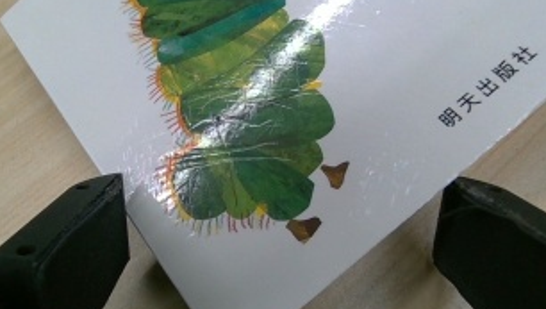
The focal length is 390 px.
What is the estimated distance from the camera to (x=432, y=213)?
0.356ft

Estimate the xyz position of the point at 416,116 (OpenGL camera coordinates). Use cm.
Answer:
(3.0, 0.8, -8.5)

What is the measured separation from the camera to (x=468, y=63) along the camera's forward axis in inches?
3.34

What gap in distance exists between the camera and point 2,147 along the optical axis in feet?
0.39

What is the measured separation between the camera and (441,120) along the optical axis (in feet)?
0.27

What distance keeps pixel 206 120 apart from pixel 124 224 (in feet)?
0.10

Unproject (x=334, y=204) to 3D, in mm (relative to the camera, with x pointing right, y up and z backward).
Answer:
(13, -11, -83)

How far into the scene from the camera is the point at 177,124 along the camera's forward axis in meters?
0.09

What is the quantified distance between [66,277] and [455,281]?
8.0 centimetres

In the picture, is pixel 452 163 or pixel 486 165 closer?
pixel 452 163

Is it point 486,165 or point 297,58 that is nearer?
point 297,58

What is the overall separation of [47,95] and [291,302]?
108 millimetres

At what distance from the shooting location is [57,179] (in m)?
0.12

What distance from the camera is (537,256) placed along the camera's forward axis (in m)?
0.07

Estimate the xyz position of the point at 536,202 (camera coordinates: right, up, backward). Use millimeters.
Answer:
(72, -13, -109)

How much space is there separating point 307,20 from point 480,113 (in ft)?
0.15

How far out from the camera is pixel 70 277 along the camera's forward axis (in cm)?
6.4

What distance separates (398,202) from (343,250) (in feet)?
0.05

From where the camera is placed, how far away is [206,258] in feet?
0.27

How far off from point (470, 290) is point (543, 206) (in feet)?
0.15
